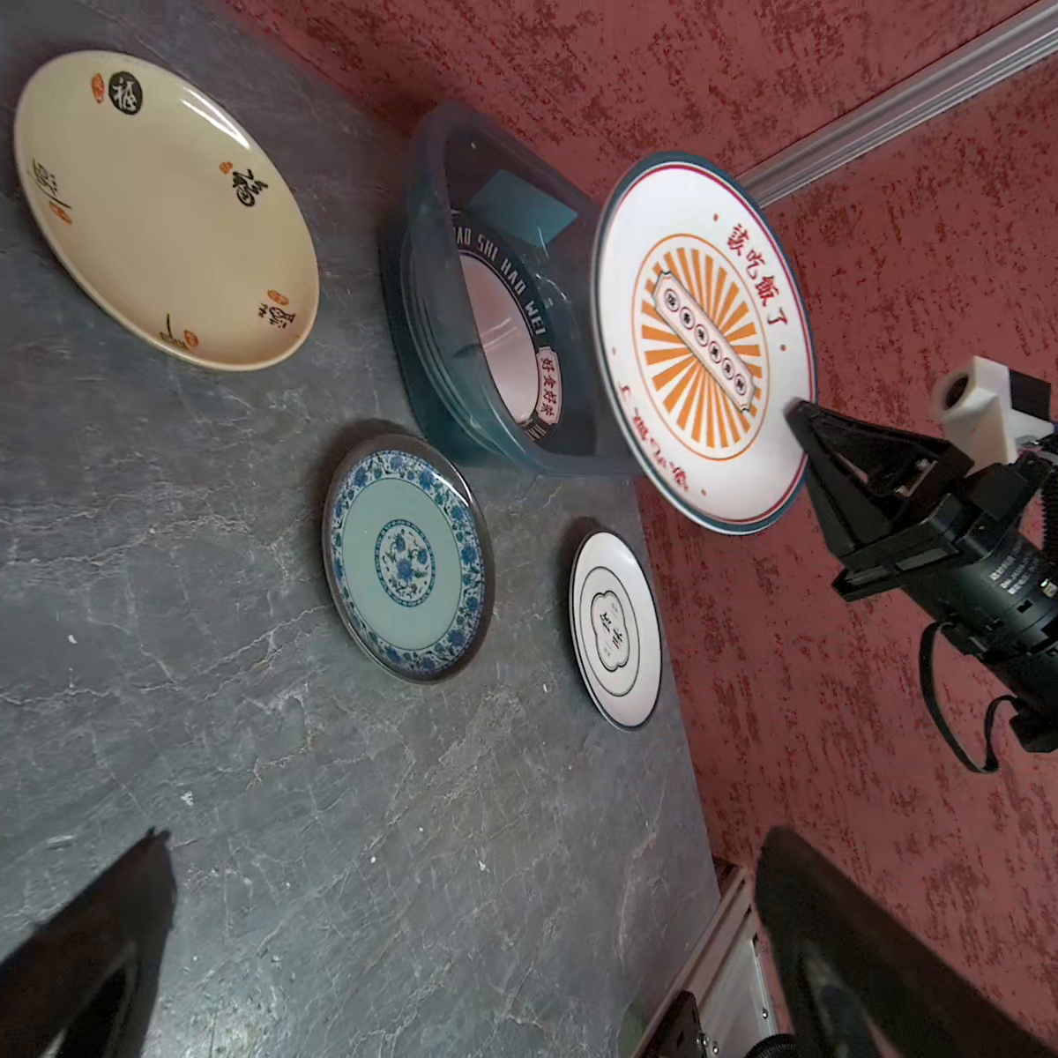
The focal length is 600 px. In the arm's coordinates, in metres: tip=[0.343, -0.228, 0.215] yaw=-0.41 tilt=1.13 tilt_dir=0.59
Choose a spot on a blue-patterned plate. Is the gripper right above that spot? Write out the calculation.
Blue-patterned plate: at (405, 541)
Spot straight below the gripper: (32, 828)
Offset right in the picture ≈ 0.174 m
Offset up in the picture ≈ 0.154 m
Picture right, in the arm's axes = (cos(yaw), sin(yaw)) = (cos(-0.41), sin(-0.41)) = (0.917, -0.399)
Picture up, in the arm's axes = (-sin(yaw), cos(yaw)) = (0.399, 0.917)
Move = offset right * picture right + offset up * picture up = 0.174 * (0.917, -0.399) + 0.154 * (0.399, 0.917) = (0.221, 0.072) m
Target = tip + move = (0.343, -0.228) + (0.221, 0.072) = (0.564, -0.156) m
Distance to move = sqrt(0.221^2 + 0.072^2) = 0.232 m
Lined up (within 0.02 m)? 0.232 >= 0.02, so no
